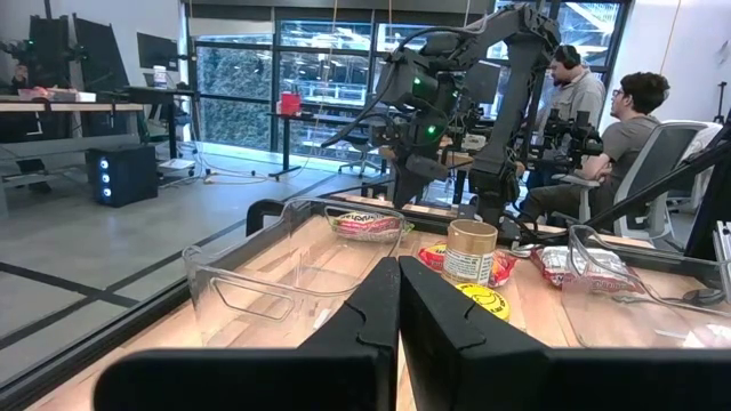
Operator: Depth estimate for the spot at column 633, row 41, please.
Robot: 373.3 centimetres
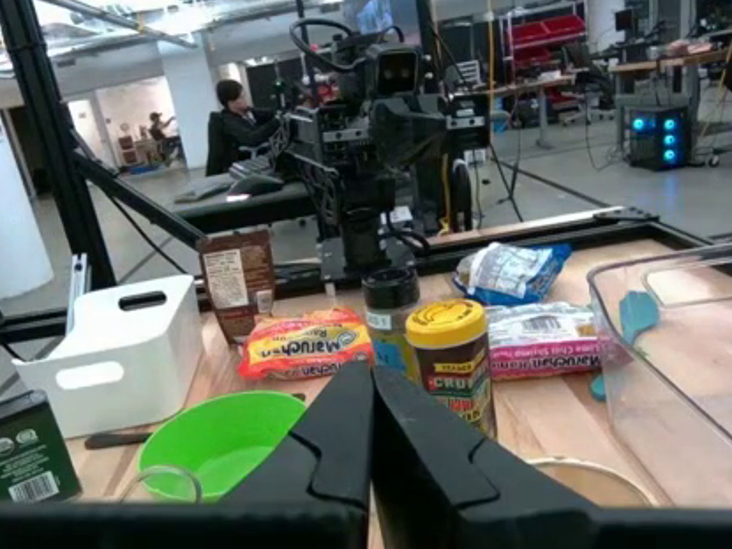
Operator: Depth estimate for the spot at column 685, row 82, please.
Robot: 472.4 centimetres
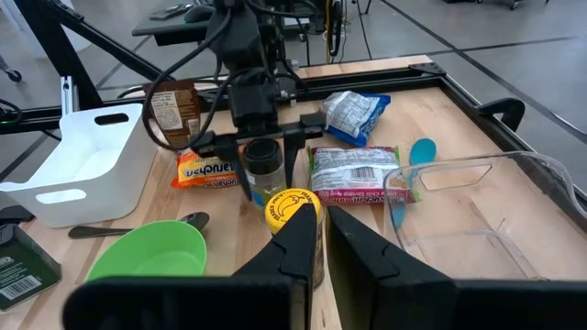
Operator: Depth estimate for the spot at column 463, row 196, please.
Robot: 39.5 centimetres
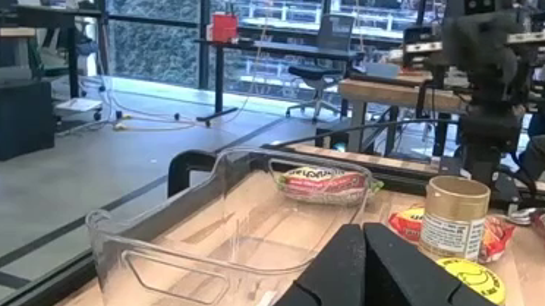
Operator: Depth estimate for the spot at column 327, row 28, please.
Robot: 438.7 centimetres
